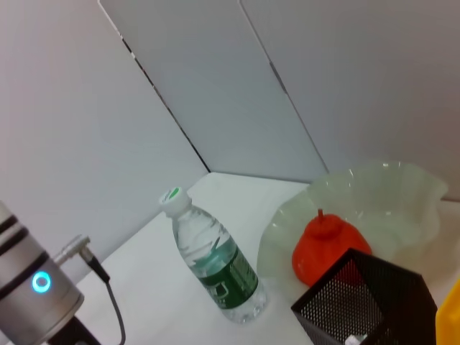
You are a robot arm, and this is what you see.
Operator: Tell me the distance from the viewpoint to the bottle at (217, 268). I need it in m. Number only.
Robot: 0.481
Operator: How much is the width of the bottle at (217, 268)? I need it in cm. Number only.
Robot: 6.0
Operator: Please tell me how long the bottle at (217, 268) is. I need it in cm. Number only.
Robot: 18.2
